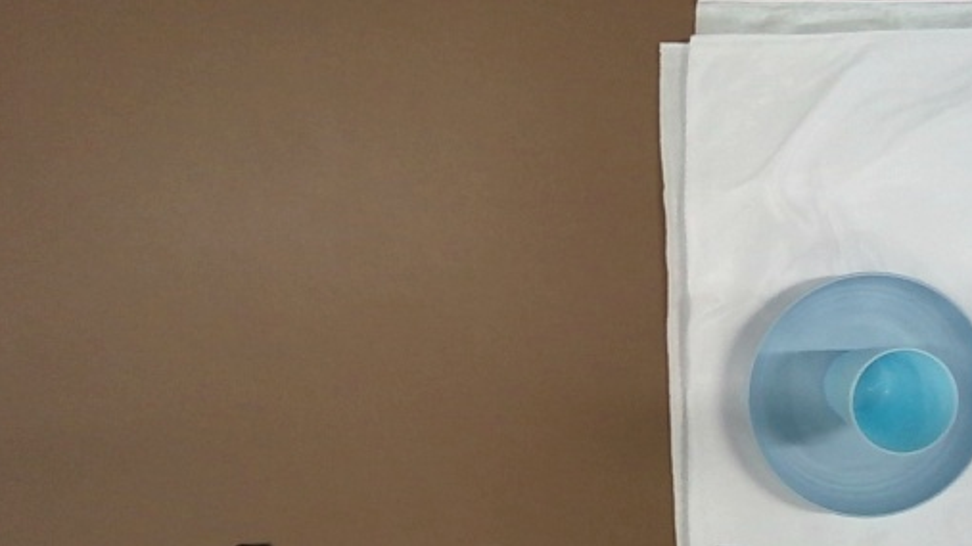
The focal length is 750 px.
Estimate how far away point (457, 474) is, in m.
0.621
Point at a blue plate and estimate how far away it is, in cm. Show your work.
Pixel: (817, 455)
Opposite edges: (871, 274), (871, 514)
Apparent size = 514 - 274 = 240 px
Physical size ≈ 19.3 cm
Distance from the camera = focal length * physical size / apparent size = 750 * 19.3 / 240 = 60.3 cm
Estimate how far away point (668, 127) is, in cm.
59.7
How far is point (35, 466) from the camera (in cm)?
62.7
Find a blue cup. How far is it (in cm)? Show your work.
Pixel: (894, 393)
Opposite edges: (827, 401), (957, 401)
Apparent size = 957 - 827 = 130 px
Physical size ≈ 9.6 cm
Distance from the camera = focal length * physical size / apparent size = 750 * 9.6 / 130 = 55.4 cm
